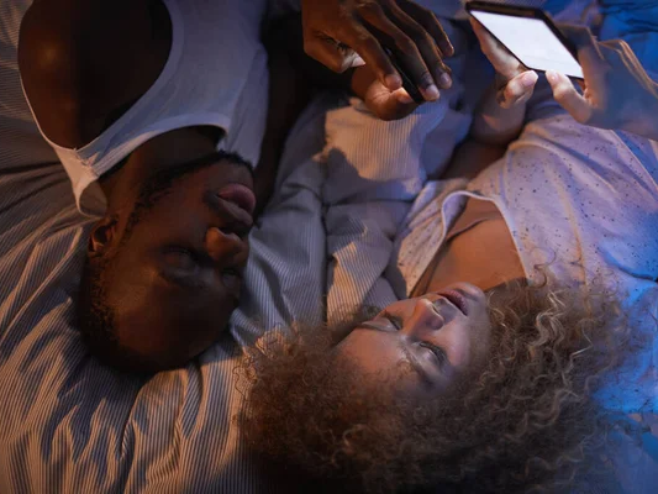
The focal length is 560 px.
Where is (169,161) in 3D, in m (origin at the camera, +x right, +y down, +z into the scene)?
(-0.31, -0.17, 1.11)

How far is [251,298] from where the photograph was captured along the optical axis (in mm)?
1110

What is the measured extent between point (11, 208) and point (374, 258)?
2.53ft

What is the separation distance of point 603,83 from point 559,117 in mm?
334

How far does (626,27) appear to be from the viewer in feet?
3.64

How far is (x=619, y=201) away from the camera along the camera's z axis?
1026mm

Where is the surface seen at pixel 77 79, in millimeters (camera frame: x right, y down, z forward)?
(-455, -302, 1029)

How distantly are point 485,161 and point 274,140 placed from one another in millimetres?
498

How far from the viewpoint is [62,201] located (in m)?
1.26

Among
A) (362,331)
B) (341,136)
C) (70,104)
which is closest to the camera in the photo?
(362,331)

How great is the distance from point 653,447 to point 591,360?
0.34 meters

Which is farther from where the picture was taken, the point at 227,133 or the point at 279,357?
the point at 227,133

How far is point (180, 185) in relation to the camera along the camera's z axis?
101 centimetres

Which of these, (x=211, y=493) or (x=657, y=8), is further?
(x=657, y=8)

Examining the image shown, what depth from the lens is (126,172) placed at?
110 centimetres

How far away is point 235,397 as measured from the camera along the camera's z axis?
0.99 meters

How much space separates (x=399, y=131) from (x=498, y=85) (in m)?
0.22

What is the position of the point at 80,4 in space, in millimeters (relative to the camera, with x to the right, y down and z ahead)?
(-455, -446, 1046)

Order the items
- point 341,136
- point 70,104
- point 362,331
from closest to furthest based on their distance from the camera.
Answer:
point 362,331 → point 70,104 → point 341,136

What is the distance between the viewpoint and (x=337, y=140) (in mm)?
1265

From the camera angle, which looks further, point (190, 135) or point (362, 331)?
point (190, 135)

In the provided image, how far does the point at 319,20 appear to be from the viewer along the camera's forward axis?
938mm

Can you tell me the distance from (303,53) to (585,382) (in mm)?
899
